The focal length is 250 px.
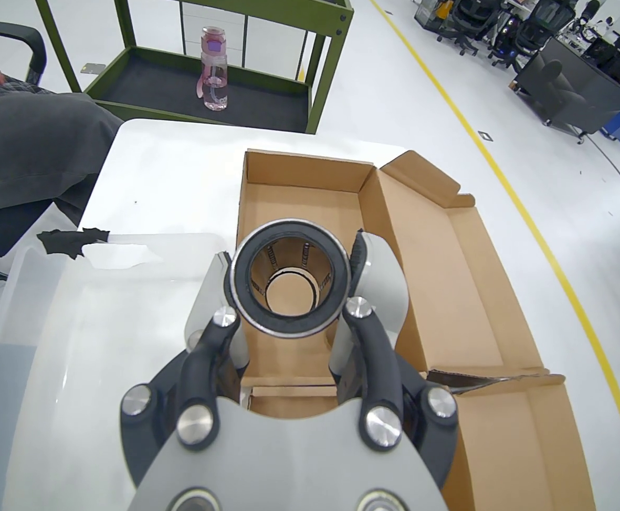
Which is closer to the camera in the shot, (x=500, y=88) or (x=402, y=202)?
(x=402, y=202)

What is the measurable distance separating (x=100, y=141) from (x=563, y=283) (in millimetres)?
2126

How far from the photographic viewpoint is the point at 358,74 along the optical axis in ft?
6.686

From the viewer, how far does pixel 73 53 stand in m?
1.397

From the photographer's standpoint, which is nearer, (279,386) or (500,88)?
(279,386)

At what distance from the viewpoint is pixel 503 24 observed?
10.160 ft

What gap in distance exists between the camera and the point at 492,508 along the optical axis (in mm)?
234

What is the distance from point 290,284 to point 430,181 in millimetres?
323

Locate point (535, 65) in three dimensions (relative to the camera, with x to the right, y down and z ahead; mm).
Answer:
(2556, -2146, 2604)

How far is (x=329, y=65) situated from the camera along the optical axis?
21.71 inches

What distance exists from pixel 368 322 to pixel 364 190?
1.301ft

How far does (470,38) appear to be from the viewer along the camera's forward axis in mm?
3312

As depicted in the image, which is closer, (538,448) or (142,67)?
(538,448)

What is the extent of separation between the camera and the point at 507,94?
2.767m

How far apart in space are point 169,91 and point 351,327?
1010 millimetres

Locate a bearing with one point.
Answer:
(288, 325)

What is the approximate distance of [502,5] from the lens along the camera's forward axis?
2.924 m

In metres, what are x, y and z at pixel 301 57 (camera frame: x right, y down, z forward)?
(-0.055, -1.237, 1.512)
